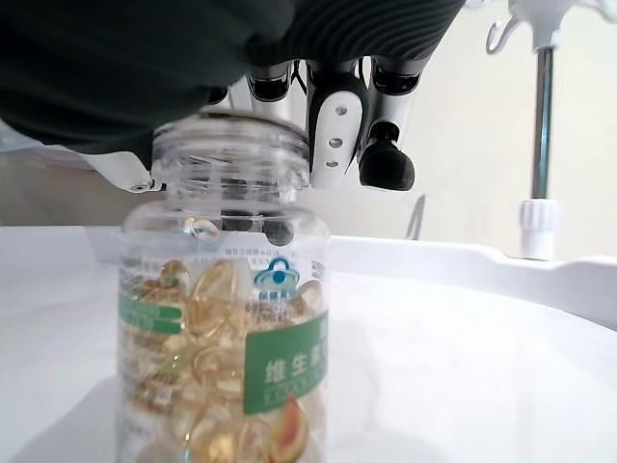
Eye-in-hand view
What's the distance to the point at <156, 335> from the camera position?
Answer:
approx. 6.9 cm
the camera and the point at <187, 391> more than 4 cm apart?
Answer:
yes
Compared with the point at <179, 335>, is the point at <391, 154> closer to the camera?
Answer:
no
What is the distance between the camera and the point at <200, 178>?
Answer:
approx. 8.6 cm
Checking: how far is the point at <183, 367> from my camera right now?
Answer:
approx. 6.8 cm
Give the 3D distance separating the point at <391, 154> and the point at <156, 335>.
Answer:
approx. 8.8 cm
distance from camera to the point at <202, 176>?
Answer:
approx. 8.6 cm
